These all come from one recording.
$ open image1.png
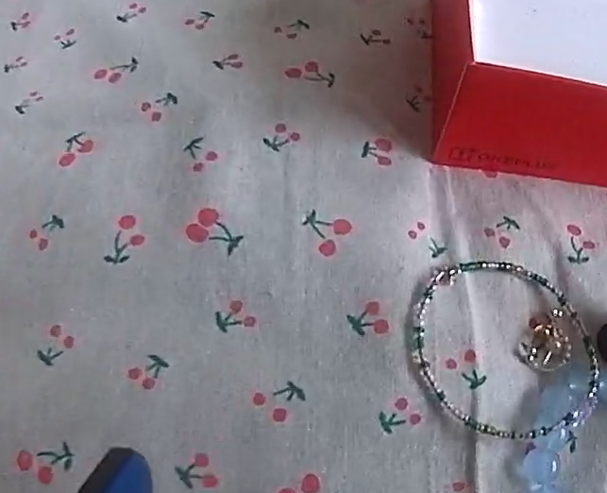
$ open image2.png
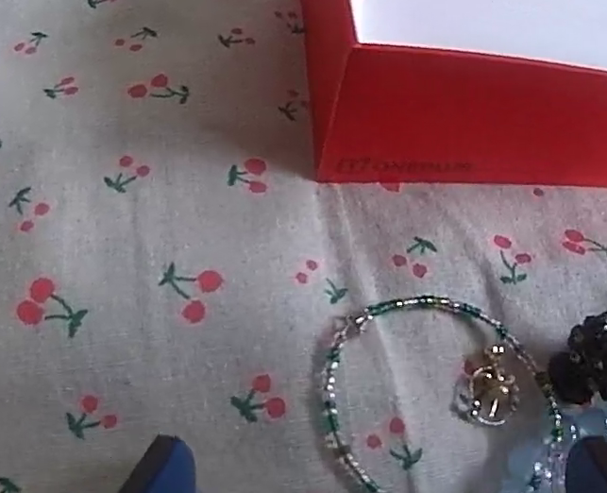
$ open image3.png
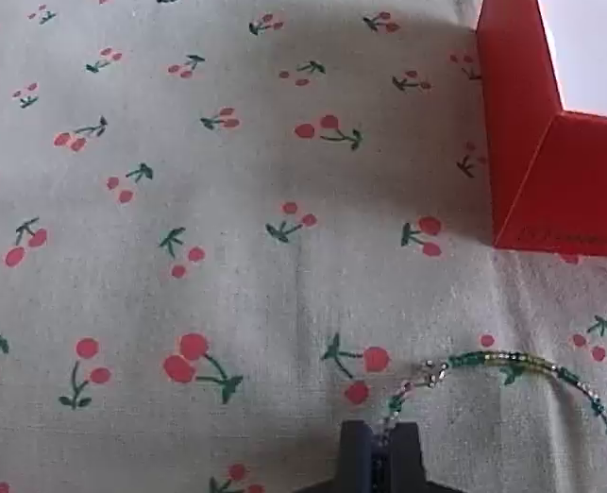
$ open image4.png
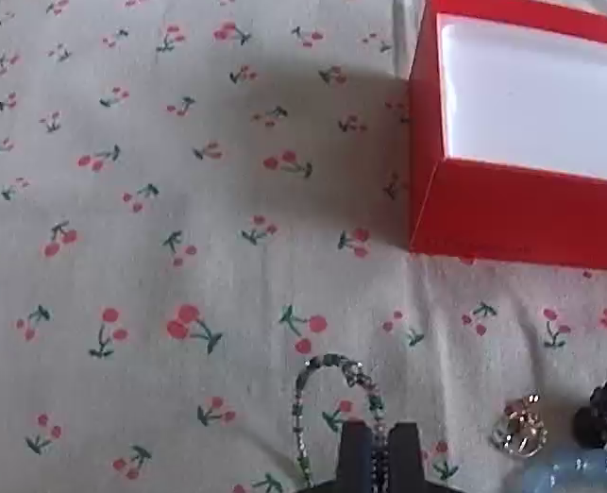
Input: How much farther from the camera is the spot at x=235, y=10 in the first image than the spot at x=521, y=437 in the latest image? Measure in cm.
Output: 6.2 centimetres
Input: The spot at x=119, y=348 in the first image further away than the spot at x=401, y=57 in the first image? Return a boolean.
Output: false
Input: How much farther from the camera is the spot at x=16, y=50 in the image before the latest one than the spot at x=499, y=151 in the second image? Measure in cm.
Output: 4.3 centimetres
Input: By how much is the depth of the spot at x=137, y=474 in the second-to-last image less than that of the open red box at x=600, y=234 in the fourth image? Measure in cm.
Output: 6.8 centimetres
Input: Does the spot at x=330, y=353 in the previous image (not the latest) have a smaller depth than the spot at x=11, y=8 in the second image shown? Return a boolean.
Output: true
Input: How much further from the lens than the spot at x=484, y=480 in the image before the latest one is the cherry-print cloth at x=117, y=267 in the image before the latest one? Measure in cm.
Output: 3.1 centimetres
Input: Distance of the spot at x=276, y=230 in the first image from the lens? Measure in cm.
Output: 18.6 centimetres
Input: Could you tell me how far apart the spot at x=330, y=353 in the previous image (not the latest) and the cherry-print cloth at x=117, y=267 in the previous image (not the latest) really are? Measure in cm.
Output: 5.9 centimetres
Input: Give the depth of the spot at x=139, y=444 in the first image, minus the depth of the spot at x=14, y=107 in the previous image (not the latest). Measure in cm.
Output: -3.1 centimetres
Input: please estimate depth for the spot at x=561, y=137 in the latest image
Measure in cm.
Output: 20.1 centimetres
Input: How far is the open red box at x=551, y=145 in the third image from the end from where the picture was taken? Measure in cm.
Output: 15.9 centimetres
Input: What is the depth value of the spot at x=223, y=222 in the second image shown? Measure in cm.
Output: 15.4 centimetres
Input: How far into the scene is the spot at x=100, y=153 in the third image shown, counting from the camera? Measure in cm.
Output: 16.8 centimetres
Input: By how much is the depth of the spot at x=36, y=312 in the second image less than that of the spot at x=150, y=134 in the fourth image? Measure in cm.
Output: 10.2 centimetres
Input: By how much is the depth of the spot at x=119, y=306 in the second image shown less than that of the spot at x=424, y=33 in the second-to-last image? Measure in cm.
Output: 5.3 centimetres
